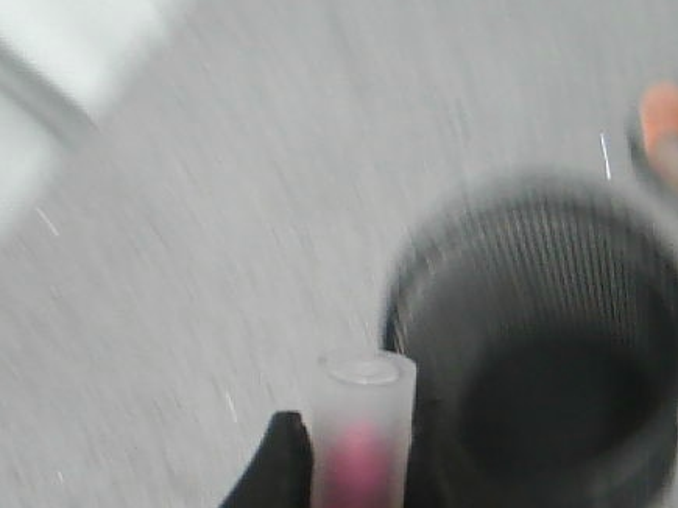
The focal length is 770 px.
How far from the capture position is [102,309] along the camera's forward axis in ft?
1.367

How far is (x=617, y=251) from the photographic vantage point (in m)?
0.231

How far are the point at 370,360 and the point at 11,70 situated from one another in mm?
386

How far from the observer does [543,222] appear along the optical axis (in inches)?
9.54

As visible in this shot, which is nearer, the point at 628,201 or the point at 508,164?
the point at 628,201

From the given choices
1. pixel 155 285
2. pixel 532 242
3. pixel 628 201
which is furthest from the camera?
pixel 155 285

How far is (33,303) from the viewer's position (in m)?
0.435

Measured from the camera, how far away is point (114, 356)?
39.8cm

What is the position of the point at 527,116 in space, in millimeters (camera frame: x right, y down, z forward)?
(97, -71, 391)

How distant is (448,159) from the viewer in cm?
39.4

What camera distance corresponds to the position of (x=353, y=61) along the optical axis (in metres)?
0.451

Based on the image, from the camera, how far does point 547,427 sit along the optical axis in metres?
0.258

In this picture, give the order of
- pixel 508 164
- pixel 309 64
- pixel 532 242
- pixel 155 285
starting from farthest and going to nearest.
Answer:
pixel 309 64 > pixel 155 285 > pixel 508 164 > pixel 532 242

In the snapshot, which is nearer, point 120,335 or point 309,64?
point 120,335

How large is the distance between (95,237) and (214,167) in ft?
0.257

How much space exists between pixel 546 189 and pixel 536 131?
36 millimetres

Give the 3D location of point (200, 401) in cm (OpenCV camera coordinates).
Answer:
(-6.6, 7.0, 36.8)

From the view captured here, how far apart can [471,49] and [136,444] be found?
27.2 centimetres

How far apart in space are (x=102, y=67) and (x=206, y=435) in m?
0.240

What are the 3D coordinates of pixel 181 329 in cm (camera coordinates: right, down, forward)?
(-8.0, 3.8, 39.3)

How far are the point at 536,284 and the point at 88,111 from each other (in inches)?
13.12

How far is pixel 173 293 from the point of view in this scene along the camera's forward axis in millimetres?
406

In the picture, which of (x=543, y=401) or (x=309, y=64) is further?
(x=309, y=64)
